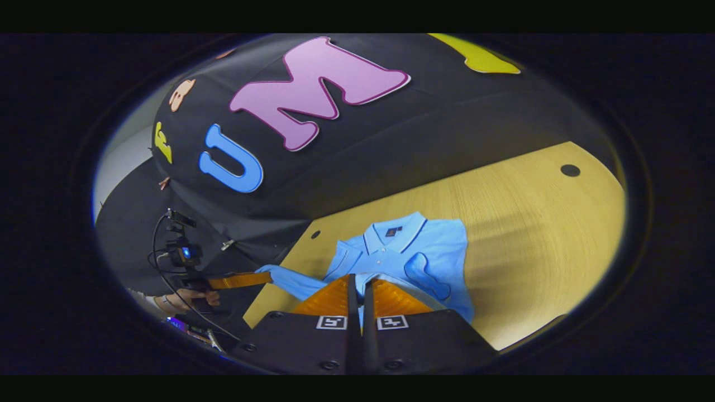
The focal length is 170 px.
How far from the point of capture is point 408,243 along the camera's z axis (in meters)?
0.344

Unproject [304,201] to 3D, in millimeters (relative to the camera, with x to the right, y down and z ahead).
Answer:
(-203, -57, 622)

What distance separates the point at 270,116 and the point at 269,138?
0.271 ft

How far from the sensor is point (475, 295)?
0.547 feet

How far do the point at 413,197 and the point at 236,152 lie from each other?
610 millimetres

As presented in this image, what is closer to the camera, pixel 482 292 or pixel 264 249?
pixel 482 292

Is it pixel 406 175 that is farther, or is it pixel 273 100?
pixel 406 175

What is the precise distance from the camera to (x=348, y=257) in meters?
0.427

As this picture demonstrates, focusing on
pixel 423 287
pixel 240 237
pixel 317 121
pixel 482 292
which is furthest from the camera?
pixel 240 237

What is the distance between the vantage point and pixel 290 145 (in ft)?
1.310

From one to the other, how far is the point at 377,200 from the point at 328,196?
0.549 ft

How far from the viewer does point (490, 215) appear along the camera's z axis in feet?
0.824

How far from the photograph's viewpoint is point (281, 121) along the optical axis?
0.331 meters

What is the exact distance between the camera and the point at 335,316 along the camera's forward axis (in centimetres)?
7.2

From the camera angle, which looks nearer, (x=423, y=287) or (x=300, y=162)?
(x=423, y=287)

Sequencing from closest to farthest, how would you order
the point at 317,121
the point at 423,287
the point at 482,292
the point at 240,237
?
the point at 482,292 → the point at 423,287 → the point at 317,121 → the point at 240,237

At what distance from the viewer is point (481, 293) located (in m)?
0.162

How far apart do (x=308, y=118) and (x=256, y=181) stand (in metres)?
0.348

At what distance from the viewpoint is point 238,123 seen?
12.47 inches

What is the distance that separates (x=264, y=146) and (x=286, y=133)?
0.101 m

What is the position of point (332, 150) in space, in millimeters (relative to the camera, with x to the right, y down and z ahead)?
(-66, -190, 410)

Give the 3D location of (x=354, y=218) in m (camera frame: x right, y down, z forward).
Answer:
(-0.010, 0.014, 0.583)

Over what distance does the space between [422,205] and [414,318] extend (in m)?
0.390
